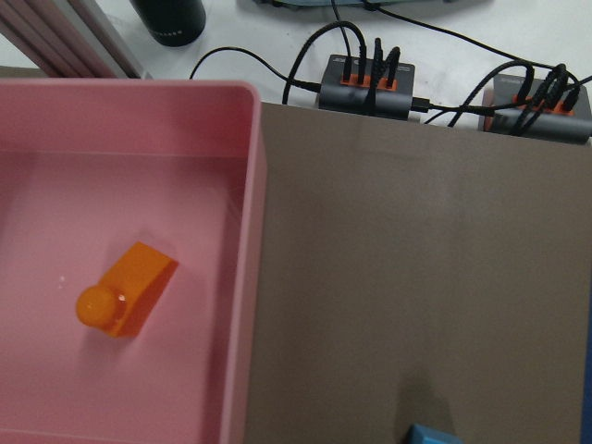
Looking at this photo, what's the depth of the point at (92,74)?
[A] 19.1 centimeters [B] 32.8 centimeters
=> B
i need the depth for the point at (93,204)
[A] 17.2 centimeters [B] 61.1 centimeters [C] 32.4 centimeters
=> C
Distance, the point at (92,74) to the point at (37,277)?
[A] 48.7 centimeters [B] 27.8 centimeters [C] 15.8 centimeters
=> C
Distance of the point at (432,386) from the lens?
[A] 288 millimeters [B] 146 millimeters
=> A
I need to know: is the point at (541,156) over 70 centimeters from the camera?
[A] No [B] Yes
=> A
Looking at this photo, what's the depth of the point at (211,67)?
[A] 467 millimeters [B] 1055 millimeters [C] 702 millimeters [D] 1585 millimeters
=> A
